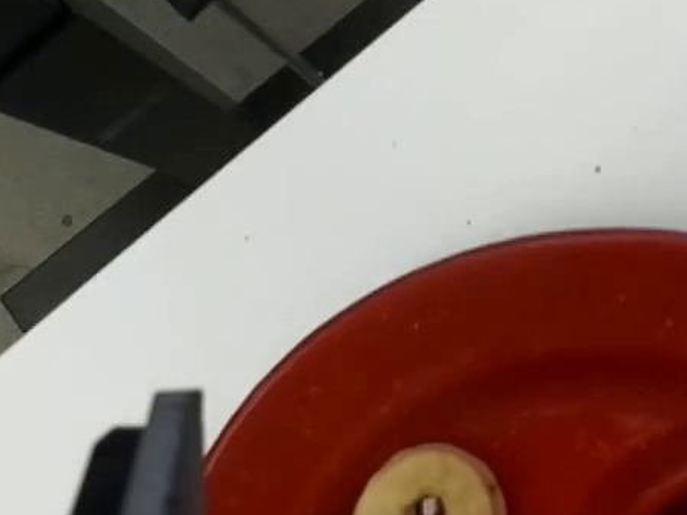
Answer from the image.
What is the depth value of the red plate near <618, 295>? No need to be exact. 31 cm
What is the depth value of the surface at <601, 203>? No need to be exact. 33 cm
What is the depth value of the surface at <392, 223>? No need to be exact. 33 cm
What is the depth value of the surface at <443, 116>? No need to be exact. 33 cm
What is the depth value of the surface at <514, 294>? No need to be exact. 31 cm
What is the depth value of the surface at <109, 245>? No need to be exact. 124 cm
